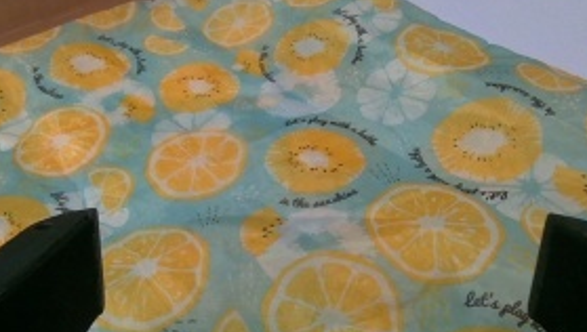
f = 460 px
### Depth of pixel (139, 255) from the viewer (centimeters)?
19

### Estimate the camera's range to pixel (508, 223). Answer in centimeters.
19

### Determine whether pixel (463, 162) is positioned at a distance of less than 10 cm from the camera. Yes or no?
no

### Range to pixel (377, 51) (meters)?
0.27

